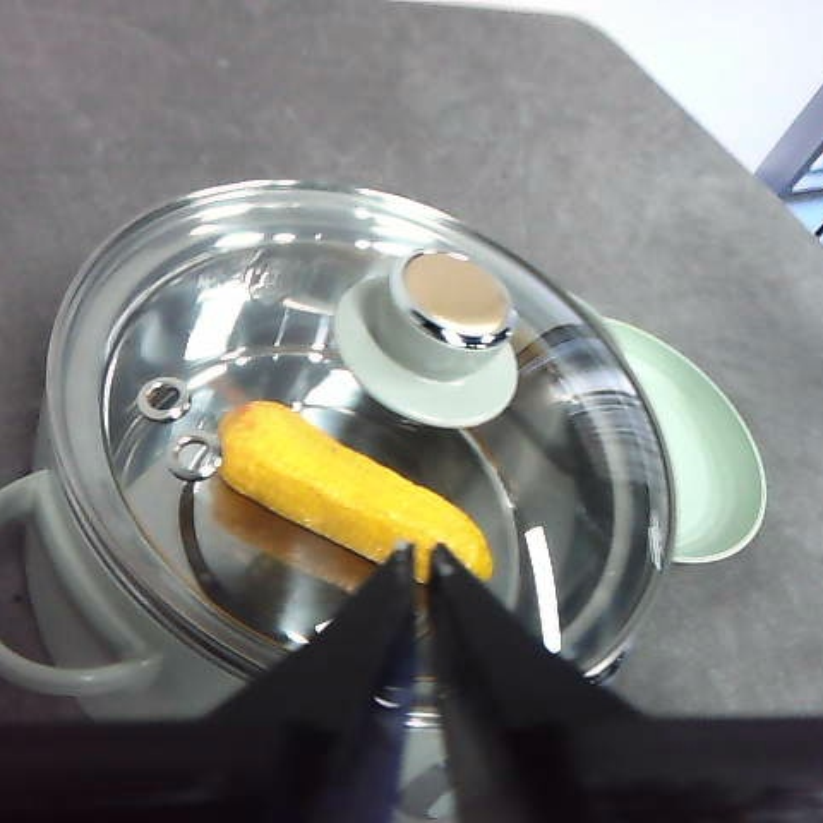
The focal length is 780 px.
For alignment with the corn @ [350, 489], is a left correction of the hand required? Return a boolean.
True
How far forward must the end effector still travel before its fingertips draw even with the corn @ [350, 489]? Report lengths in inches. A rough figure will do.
7 in.
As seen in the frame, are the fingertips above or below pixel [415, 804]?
The fingertips appear above pixel [415, 804] in the frame.
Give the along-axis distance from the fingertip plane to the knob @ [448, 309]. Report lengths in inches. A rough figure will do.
I'd say 6 in.
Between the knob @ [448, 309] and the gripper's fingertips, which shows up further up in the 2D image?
The knob @ [448, 309] is further up in the 2D image.
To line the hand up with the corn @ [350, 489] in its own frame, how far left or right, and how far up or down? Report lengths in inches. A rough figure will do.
It's 1 in to the left and 3 in down.
